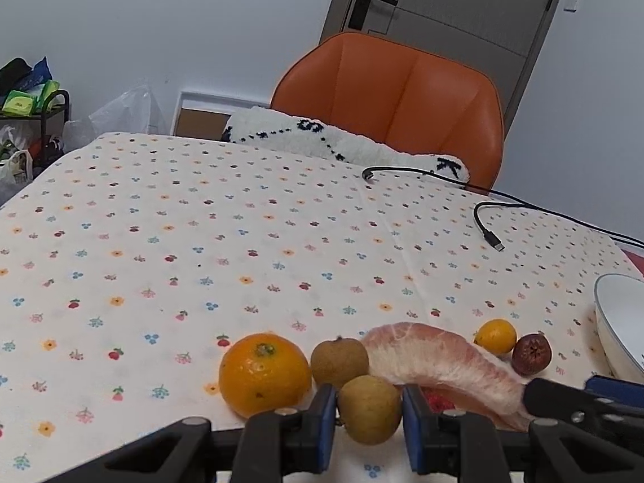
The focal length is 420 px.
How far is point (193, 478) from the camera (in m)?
0.075
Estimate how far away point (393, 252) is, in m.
0.336
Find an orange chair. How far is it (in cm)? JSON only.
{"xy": [392, 98], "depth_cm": 83.1}
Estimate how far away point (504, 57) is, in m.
1.523
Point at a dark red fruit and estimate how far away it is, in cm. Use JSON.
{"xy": [532, 354], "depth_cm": 24.8}
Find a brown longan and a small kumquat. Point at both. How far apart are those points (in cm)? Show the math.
Brown longan: pixel (370, 408), depth ≈ 14.2 cm
Small kumquat: pixel (495, 337), depth ≈ 25.3 cm
Difference across the image ≈ 7.8 cm
Depth difference = 25.3 − 14.2 = 11.1 cm
Total distance = √(difference across the image² + depth difference²) = √(7.8² + 11.1²) = 13.6 cm
